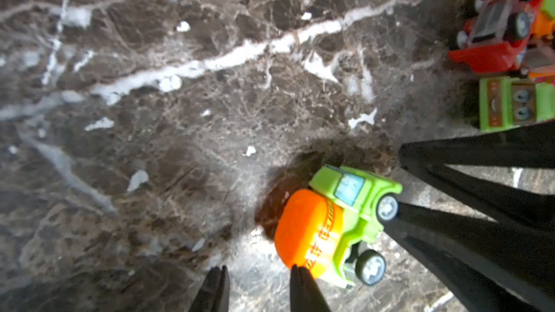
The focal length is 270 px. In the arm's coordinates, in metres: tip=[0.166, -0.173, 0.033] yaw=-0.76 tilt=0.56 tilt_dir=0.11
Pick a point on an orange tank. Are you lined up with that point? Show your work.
Orange tank: pixel (335, 221)
Spot straight below the gripper: (239, 247)
Gap right in the picture ≈ 0.031 m
Gap up in the picture ≈ 0.015 m
Picture right, in the arm's axes = (cos(yaw), sin(yaw)) = (cos(-0.76), sin(-0.76)) = (0.725, -0.689)
Picture up, in the arm's axes = (-sin(yaw), cos(yaw)) = (0.689, 0.725)
Move = gap right × picture right + gap up × picture up = 0.031 × (0.725, -0.689) + 0.015 × (0.689, 0.725) = (0.033, -0.010) m
New position = tip + move = (0.166, -0.173) + (0.033, -0.010) = (0.199, -0.183) m
Distance to move = √(0.033² + (-0.010)²) = 0.034 m
Lined up (within 0.02 m)? 0.034 ≥ 0.02, so no
